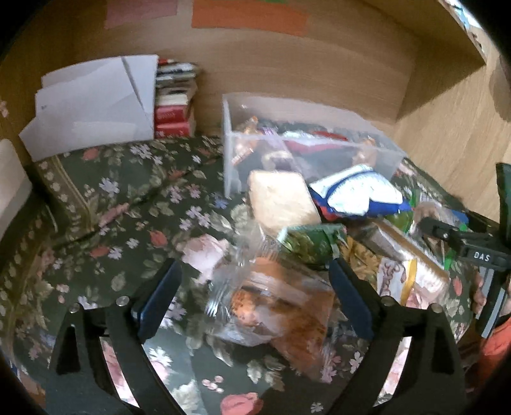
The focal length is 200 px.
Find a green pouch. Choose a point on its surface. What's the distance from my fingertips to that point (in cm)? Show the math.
Where the fingertips would meet: pixel (255, 258), depth: about 13.1 cm
Green pouch: pixel (308, 242), depth: about 11.9 cm
Ahead = object depth - fingertip depth = 11.9 - 13.1 = -1.2 cm
Right of the fingertips: about 3.3 cm
Down from the fingertips: about -1.2 cm
Total distance = sqrt(ahead^2 + right^2 + down^2) = sqrt((-1.2)^2 + 3.3^2 + (-1.2)^2) = 3.7 cm
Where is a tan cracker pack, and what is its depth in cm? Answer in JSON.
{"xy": [281, 198], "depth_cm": 17.3}
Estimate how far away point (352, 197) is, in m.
0.168
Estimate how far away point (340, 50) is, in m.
0.275
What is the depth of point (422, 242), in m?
0.183
